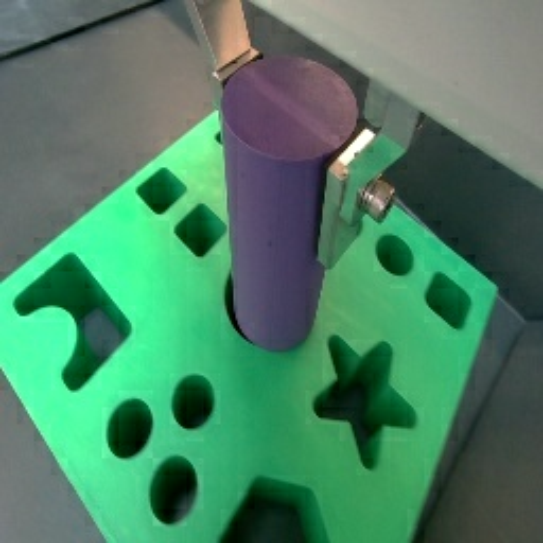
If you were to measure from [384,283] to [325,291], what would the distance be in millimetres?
40

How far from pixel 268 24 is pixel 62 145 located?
0.719ft

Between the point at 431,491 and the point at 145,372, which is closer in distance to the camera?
the point at 145,372

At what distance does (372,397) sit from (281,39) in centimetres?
26.8

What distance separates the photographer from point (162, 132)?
33.2cm

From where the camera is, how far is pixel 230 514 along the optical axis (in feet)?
0.483

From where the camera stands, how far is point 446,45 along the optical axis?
2.60 inches

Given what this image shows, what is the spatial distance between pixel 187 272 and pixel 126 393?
0.062 m

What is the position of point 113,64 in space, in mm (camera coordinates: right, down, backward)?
(-173, -177, -374)

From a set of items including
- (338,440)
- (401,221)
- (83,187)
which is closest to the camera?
(338,440)

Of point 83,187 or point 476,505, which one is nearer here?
point 476,505

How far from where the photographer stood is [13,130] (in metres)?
0.315

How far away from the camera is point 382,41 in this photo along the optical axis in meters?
0.074

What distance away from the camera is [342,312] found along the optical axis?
7.80 inches

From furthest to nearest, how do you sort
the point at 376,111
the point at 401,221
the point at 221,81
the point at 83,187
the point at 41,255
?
the point at 83,187 > the point at 401,221 > the point at 41,255 > the point at 221,81 > the point at 376,111

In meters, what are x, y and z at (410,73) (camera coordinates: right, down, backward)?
(0.032, -0.033, -0.073)

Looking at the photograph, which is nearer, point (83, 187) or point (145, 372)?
point (145, 372)

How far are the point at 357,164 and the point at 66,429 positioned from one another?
6.16 inches

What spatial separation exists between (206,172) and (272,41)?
0.163 meters

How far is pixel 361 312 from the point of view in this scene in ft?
0.654

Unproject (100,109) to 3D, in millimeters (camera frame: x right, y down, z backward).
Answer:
(-170, -126, -340)

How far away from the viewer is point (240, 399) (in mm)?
170

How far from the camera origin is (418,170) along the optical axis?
11.44 inches
